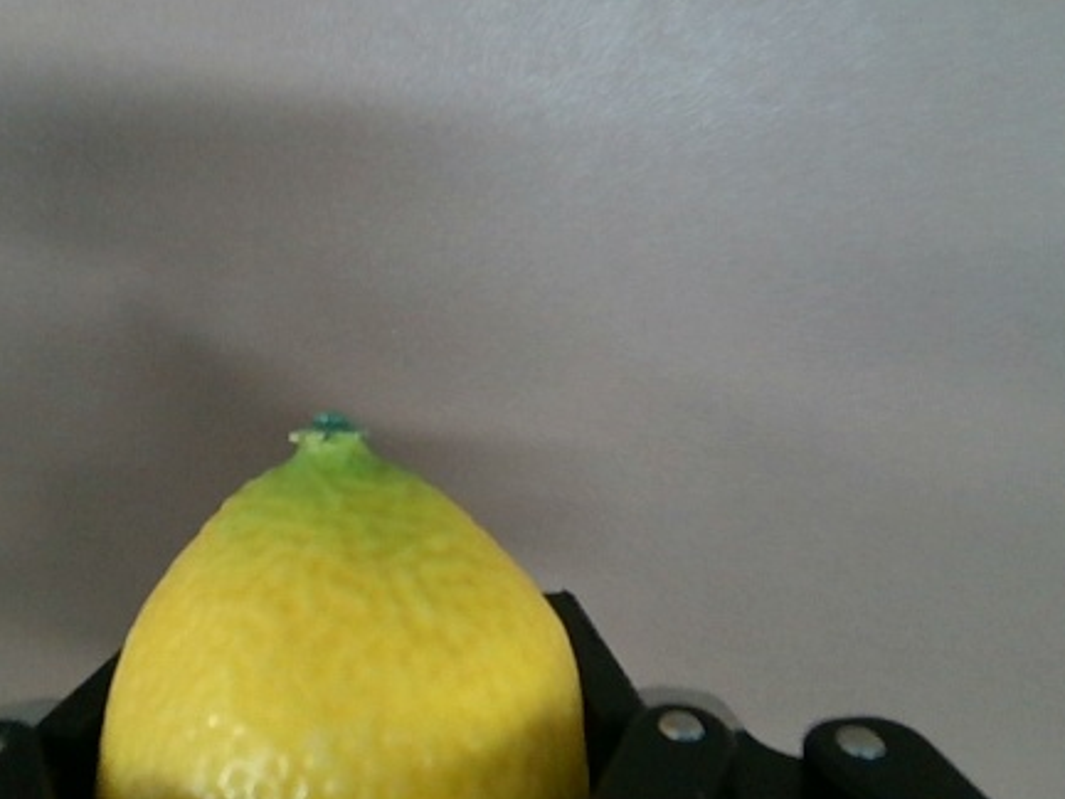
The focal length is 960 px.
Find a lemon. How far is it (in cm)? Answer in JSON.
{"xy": [346, 681], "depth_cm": 10.3}
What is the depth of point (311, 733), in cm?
9.9
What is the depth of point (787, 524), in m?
0.228
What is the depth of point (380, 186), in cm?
21.0
